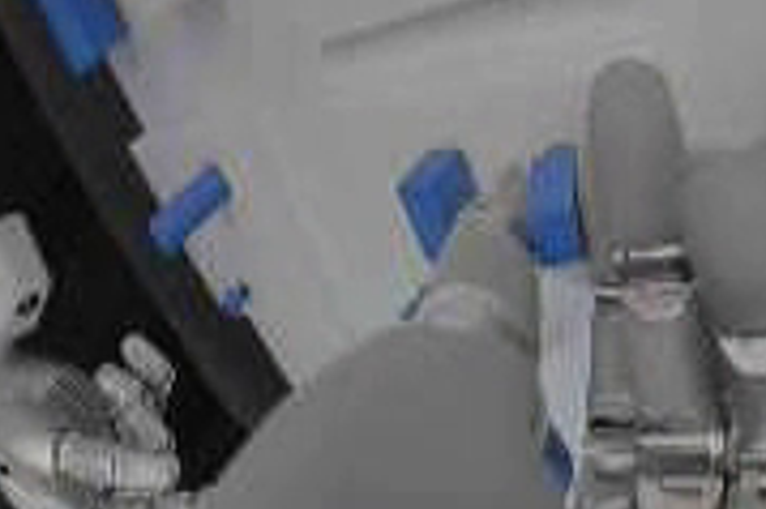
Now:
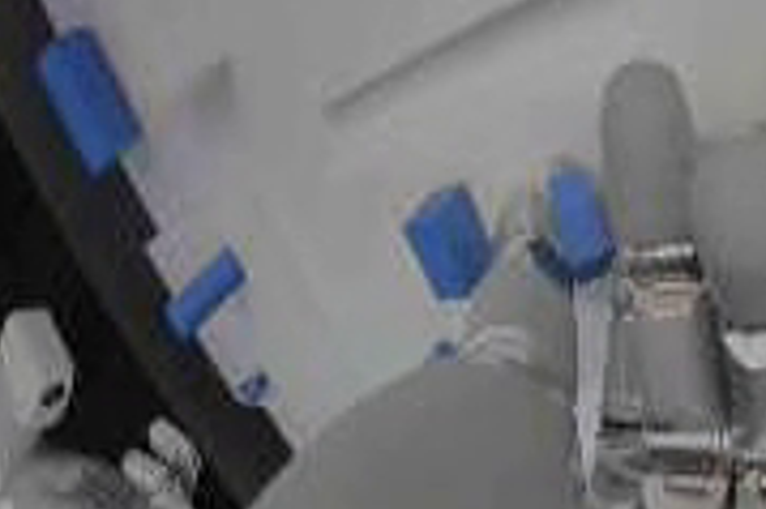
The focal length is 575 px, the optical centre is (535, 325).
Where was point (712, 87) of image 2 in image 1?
[727, 97]
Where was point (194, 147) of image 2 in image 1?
[185, 59]
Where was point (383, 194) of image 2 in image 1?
[379, 142]
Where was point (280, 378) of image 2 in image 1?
[265, 297]
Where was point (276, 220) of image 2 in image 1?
[266, 144]
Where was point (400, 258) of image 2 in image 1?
[392, 212]
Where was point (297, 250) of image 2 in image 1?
[287, 176]
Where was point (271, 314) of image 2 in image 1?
[259, 235]
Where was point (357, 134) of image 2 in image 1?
[354, 76]
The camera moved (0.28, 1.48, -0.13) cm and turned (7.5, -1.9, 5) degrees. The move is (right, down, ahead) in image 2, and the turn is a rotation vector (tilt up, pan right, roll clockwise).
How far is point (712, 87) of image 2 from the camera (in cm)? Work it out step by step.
Same point in image 1: (727, 97)
Lens distortion: too large to triangulate
Depth by eye ≈ 11.9 cm
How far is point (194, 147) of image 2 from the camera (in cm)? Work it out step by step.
Same point in image 1: (185, 59)
Lens distortion: too large to triangulate
Depth by eye ≈ 24.4 cm
